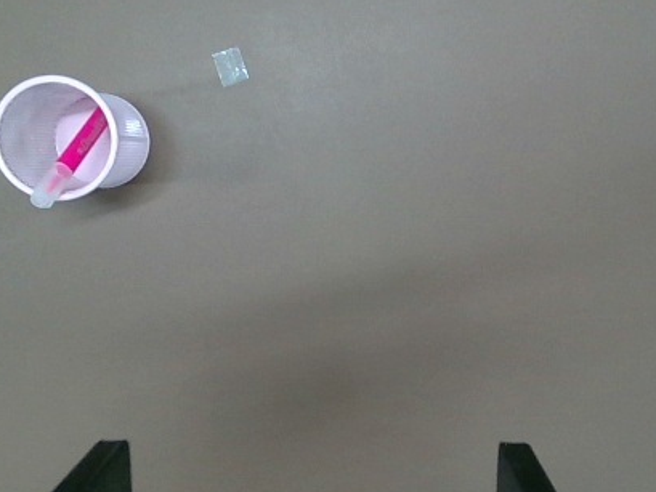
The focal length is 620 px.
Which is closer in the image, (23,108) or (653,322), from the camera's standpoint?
(23,108)

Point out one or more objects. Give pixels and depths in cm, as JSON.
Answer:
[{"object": "small scrap", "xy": [230, 66], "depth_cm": 53.5}]

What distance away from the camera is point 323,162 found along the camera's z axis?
54.9cm

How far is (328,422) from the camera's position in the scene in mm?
585

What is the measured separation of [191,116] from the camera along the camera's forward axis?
54.3cm

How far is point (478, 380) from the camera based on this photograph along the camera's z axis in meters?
0.58

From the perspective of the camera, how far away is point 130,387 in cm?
57.9

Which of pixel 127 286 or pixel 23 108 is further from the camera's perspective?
pixel 127 286

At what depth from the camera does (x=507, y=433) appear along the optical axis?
0.59m

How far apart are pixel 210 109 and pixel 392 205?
0.18m

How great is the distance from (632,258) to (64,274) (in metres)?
0.52

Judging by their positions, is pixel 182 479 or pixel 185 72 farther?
pixel 182 479

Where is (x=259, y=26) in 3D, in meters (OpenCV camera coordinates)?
(-0.059, -0.190, 0.531)

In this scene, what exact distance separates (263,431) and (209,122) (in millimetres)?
287

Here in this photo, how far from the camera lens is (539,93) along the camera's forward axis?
0.54 metres

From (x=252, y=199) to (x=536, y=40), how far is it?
0.943 ft

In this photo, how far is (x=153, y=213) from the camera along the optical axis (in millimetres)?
555

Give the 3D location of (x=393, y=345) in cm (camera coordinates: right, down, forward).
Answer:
(6.1, 9.1, 57.5)
